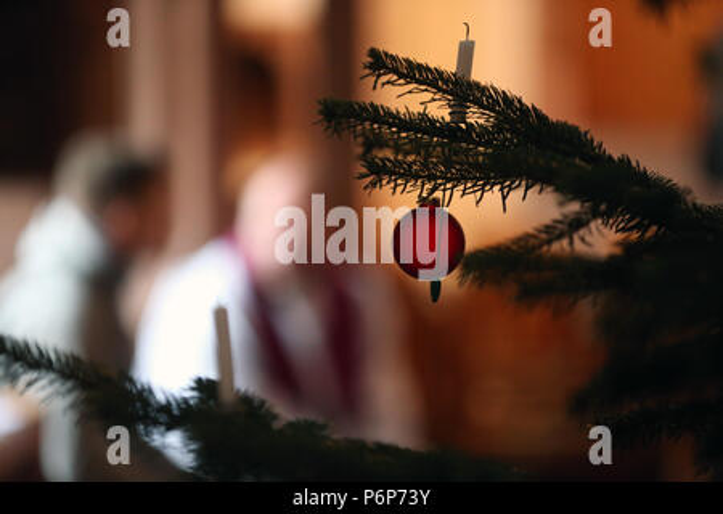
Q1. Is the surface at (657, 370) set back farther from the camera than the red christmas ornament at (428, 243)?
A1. Yes.

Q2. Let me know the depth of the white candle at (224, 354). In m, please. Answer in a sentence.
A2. The estimated depth of the white candle at (224, 354) from the camera is 1.009 m.

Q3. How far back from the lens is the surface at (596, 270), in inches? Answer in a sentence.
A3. The estimated depth of the surface at (596, 270) from the camera is 46.6 in.

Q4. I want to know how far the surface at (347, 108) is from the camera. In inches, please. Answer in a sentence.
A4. The camera is separated from the surface at (347, 108) by 40.7 in.

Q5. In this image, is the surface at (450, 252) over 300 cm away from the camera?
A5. No.

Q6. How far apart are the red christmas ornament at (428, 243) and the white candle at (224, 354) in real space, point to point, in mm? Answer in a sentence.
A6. The real-world distance between the red christmas ornament at (428, 243) and the white candle at (224, 354) is approximately 202 mm.

